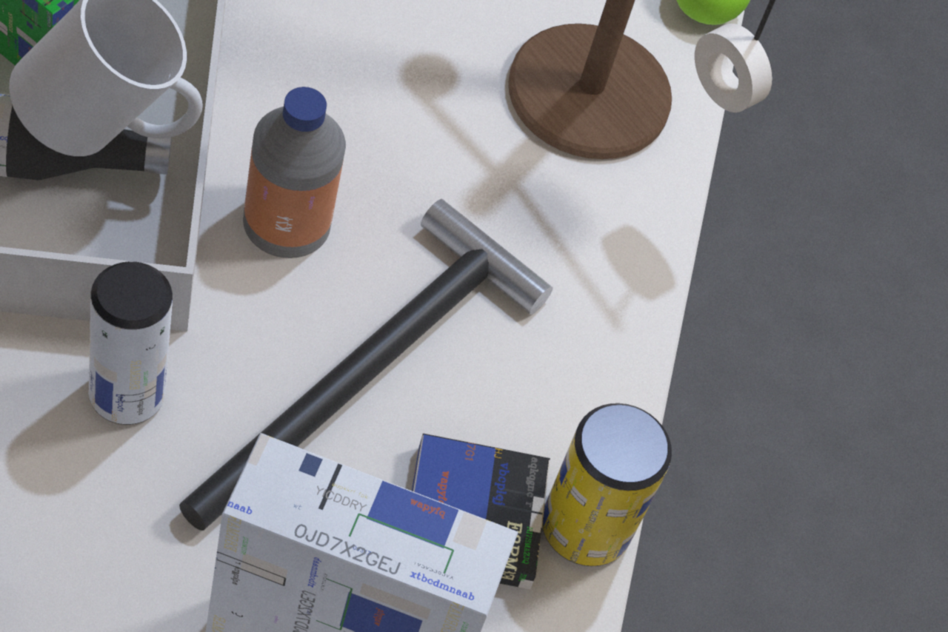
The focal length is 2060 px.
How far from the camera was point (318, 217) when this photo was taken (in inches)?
59.59

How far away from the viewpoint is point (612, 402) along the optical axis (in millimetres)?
1525

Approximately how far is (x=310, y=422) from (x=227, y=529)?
0.850 ft

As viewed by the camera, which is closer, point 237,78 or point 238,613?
point 238,613

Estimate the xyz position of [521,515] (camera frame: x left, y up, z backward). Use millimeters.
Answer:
(-33, -139, -1435)

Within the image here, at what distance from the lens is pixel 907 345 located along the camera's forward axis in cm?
245.4

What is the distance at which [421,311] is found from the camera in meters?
1.510

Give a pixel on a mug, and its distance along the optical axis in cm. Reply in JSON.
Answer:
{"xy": [91, 92], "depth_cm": 142.7}

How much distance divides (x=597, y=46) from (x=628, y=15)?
4.3 cm

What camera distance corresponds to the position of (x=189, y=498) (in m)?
1.399

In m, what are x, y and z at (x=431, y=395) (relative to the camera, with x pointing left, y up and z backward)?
(0.031, -0.058, -1.502)

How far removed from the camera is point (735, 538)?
2271 mm

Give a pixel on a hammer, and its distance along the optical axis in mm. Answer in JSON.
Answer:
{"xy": [385, 345], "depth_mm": 1489}

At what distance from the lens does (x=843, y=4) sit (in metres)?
2.741

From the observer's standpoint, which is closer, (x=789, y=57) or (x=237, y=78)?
(x=237, y=78)

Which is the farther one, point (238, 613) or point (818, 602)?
point (818, 602)

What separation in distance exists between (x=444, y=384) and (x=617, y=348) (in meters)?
0.139

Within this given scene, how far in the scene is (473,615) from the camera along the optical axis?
1179 millimetres

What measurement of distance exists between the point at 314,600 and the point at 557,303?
411 millimetres
